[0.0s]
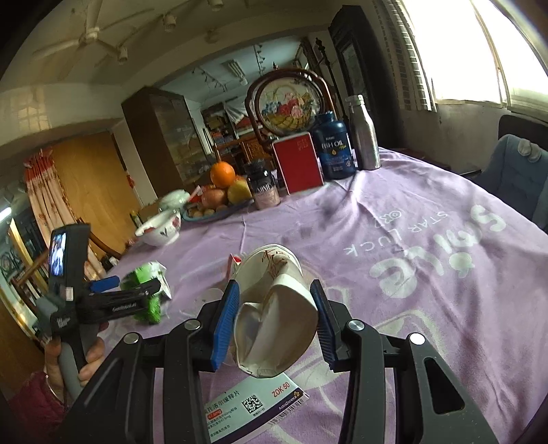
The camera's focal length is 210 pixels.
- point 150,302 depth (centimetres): 24.9
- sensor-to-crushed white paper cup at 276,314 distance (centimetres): 9.5
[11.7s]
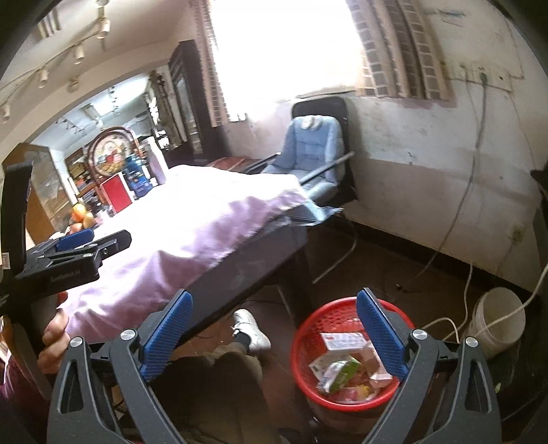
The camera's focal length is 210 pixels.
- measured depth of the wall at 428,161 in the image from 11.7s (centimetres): 69.6
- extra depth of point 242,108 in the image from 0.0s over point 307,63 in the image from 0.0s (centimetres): 170.9
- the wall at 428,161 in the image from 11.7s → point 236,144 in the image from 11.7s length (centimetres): 160.5
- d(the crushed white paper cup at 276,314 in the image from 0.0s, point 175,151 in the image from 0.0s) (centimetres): 269.1
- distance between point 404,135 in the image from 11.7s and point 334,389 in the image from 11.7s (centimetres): 94.7
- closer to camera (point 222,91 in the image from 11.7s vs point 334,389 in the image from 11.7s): point 334,389 in the image from 11.7s
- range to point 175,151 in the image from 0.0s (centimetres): 224.8
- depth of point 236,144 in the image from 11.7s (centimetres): 182.4
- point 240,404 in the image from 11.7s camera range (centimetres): 30.8
